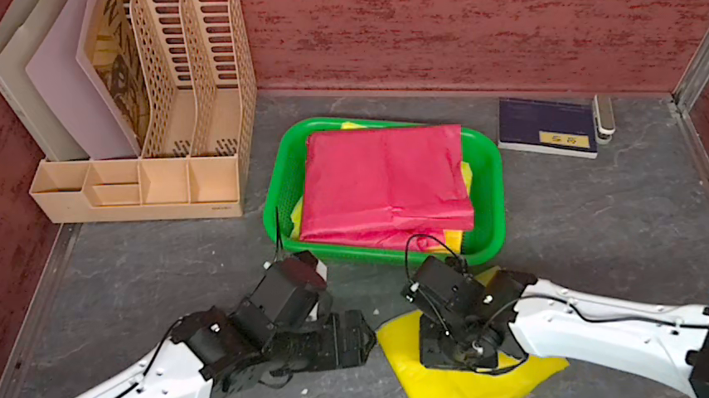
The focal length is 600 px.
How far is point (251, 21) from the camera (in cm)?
111.8
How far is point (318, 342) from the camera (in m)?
0.721
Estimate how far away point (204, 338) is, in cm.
58.1
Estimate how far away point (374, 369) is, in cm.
87.9
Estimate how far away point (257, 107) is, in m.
1.207
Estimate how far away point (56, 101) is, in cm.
91.5
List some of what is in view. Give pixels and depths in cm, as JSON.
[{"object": "beige plastic file organizer", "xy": [190, 164], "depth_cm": 100.5}, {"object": "small grey white eraser", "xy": [601, 133], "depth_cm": 114.3}, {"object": "lilac folder", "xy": [64, 73], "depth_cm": 91.9}, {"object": "beige folder", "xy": [6, 60], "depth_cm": 85.5}, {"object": "brown patterned folder", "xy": [116, 50], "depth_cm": 101.4}, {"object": "dark blue notebook", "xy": [540, 128], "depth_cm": 116.0}]
